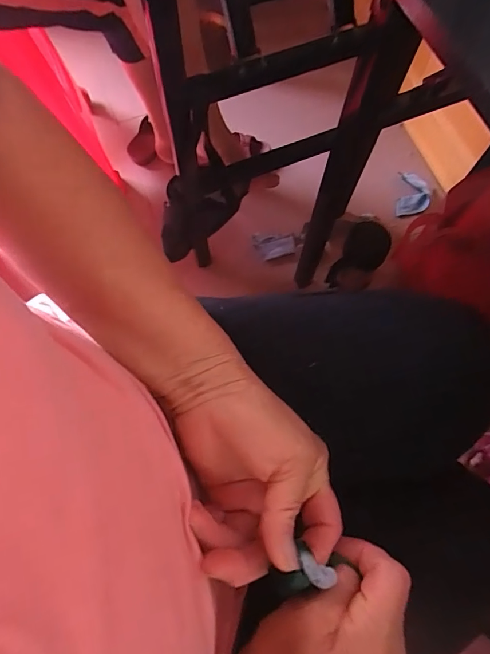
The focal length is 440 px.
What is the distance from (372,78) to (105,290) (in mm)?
597

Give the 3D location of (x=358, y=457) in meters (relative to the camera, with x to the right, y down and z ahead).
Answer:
(0.105, 0.121, 0.404)

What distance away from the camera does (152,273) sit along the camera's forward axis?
0.840ft

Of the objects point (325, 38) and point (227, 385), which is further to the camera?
point (325, 38)

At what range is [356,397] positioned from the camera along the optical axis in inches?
16.03

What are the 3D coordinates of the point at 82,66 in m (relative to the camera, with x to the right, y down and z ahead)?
(-0.466, -0.747, 1.253)

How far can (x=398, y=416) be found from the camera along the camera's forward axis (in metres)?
0.405

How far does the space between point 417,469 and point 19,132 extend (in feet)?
1.309

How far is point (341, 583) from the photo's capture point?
253mm

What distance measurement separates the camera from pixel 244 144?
3.749 ft

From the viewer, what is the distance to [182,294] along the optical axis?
0.864ft

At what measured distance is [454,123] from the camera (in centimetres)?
105.1

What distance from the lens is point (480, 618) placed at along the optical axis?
373 millimetres

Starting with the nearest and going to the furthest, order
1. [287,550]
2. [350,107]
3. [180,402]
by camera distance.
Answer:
[287,550] < [180,402] < [350,107]

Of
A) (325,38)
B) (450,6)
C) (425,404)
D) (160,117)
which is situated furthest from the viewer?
(160,117)

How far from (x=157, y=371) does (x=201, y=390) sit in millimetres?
30

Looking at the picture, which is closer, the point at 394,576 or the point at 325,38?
the point at 394,576

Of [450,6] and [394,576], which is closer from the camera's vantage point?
[394,576]

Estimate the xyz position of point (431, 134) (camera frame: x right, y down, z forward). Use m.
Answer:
(0.465, -0.478, 1.086)

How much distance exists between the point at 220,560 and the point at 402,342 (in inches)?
9.79

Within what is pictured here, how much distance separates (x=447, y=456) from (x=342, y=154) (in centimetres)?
58.7

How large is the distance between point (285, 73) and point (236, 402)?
1.727 feet

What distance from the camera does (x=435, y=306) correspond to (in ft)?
1.270
